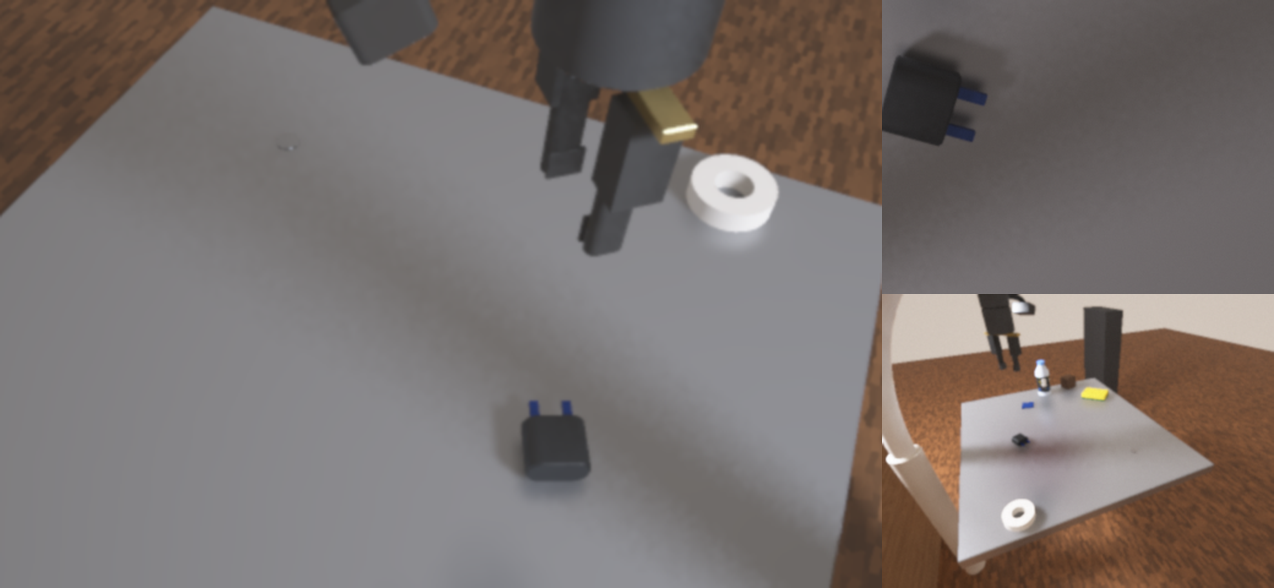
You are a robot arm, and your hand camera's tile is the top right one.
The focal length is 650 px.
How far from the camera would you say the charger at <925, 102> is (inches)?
About 13.2 in.
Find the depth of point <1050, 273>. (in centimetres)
About 41.7 cm.
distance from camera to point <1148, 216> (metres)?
About 0.414 m.
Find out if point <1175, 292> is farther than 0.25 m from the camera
Yes.
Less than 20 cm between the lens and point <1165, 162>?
No.
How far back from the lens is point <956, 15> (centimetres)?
About 34.7 cm.
